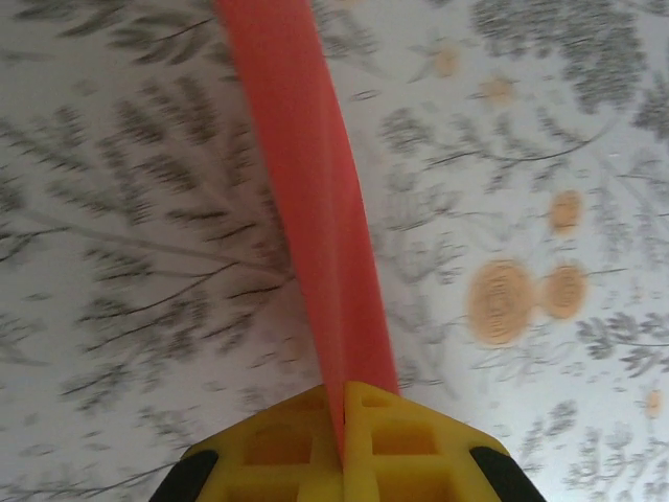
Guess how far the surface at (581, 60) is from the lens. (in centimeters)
18.9cm.
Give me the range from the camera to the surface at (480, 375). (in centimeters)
18.1cm.
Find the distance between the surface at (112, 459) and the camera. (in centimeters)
12.6cm.
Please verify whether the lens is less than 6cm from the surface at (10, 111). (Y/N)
N.
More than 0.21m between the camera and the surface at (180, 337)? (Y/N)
N.
